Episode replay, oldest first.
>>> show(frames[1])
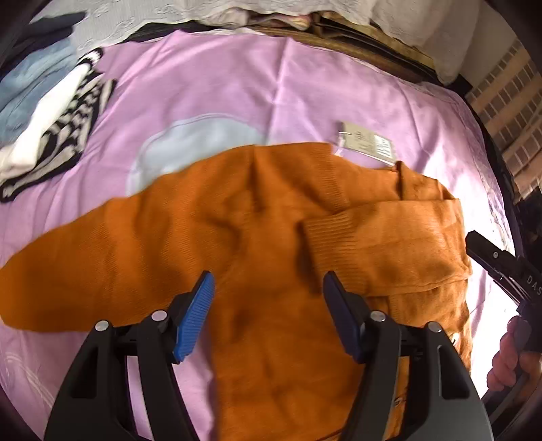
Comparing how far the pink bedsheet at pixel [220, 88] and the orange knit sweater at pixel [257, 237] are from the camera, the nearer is the orange knit sweater.
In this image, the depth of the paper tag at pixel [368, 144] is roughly 24 cm.
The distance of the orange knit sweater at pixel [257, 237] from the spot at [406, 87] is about 50 cm.
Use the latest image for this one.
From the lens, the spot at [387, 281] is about 15 cm away.
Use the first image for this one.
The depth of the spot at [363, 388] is 4 cm.
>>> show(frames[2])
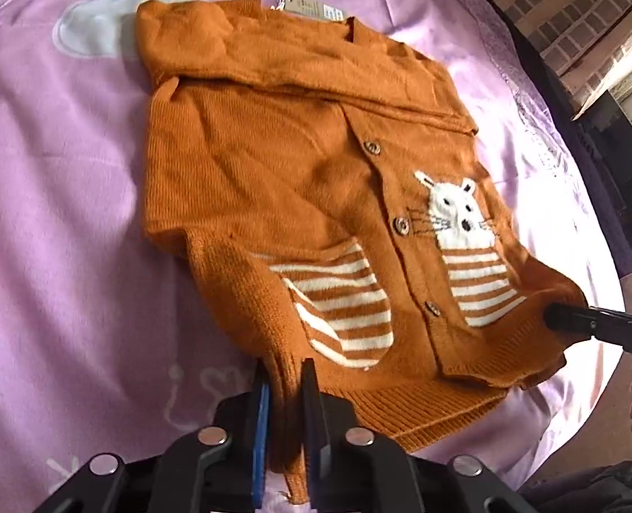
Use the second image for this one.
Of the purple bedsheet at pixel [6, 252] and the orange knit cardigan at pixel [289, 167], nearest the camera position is the purple bedsheet.
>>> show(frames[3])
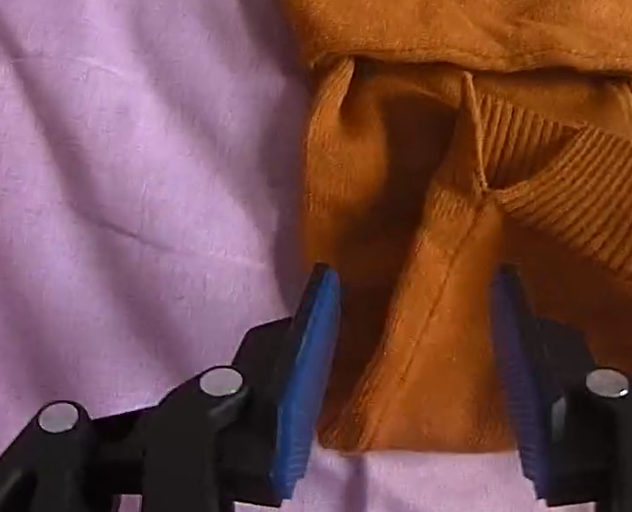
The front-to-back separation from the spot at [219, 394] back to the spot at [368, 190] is 9 cm.
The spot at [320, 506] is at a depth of 16 cm.
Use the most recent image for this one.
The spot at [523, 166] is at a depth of 15 cm.
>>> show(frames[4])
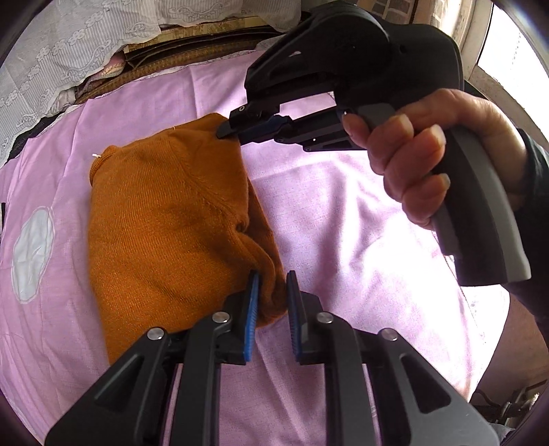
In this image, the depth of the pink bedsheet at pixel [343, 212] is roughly 21 cm.
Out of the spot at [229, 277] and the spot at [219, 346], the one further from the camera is the spot at [229, 277].
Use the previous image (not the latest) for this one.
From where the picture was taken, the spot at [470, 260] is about 16 cm away.
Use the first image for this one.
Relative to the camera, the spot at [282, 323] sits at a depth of 13 cm.
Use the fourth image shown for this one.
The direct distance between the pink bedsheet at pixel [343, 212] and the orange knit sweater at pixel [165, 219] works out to 17 cm.
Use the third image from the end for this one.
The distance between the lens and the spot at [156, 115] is 18 cm.
